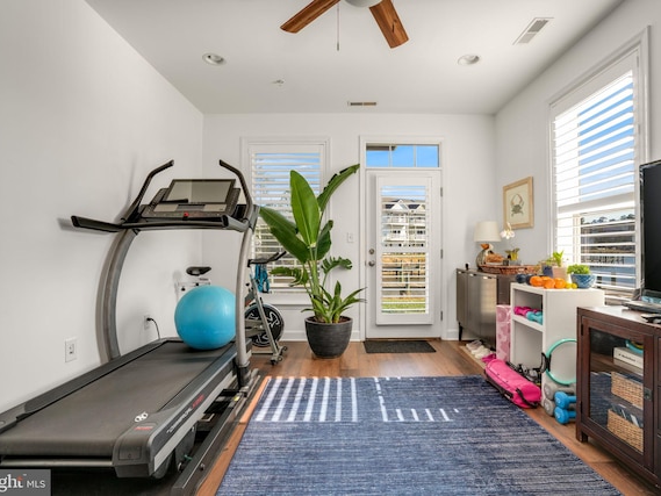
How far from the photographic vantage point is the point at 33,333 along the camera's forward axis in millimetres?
1851

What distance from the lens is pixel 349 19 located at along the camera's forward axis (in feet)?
7.67

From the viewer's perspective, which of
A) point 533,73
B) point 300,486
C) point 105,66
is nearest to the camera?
point 300,486

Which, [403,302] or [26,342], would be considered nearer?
[26,342]

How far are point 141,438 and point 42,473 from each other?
425 millimetres

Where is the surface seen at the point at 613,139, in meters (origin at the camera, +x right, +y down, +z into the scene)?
(2.00, -0.76, 2.21)

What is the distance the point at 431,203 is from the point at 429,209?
0.28 feet

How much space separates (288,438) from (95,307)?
159 centimetres

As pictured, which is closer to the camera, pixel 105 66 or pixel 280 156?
pixel 105 66

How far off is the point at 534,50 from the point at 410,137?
154cm

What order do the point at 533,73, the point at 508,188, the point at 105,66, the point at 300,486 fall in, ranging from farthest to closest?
the point at 508,188 > the point at 533,73 > the point at 105,66 > the point at 300,486

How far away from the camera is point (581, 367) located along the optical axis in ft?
6.01

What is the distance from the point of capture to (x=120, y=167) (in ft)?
8.57

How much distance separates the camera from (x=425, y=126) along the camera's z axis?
157 inches

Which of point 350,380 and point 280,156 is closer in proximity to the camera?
point 350,380

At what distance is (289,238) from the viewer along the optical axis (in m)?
3.47

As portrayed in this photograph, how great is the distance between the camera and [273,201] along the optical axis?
406cm

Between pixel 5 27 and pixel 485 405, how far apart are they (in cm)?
361

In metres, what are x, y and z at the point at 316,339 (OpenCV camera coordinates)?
(-0.13, 0.93, 3.32)

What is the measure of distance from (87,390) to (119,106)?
207 centimetres

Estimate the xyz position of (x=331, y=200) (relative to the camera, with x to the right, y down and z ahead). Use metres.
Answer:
(0.02, -0.59, 4.00)

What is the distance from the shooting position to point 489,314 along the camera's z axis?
124 inches

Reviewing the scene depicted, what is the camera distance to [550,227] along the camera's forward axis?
294 cm
